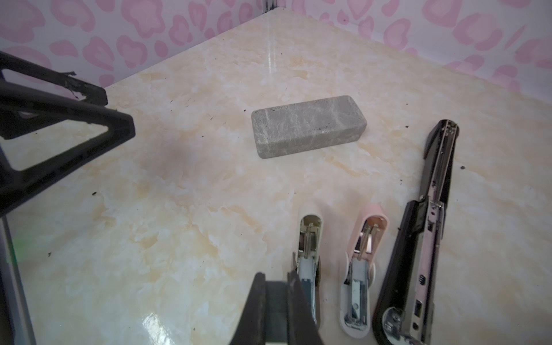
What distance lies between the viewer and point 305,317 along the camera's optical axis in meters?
0.065

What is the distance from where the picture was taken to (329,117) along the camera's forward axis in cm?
27.9

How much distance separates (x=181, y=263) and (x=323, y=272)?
0.155 meters

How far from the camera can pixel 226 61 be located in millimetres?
429

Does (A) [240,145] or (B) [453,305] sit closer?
(B) [453,305]

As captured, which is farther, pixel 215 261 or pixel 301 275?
pixel 215 261

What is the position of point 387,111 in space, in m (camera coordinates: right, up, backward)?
(0.196, 0.099, -0.334)

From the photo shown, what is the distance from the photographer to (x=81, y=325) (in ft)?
0.613

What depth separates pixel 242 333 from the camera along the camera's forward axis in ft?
0.197

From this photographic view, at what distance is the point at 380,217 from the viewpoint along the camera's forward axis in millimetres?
166

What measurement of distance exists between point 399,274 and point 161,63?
0.550m

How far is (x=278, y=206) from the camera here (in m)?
0.246

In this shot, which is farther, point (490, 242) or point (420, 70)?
point (420, 70)

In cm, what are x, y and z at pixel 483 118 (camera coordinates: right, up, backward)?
(34.6, 8.4, -31.9)

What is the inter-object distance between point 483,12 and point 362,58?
0.206m

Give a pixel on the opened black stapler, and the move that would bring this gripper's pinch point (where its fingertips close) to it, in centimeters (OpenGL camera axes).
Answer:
(424, 233), offset (15.4, -0.7, -10.2)

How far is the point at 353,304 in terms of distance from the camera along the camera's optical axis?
0.180m

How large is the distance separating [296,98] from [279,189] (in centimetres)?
18.0
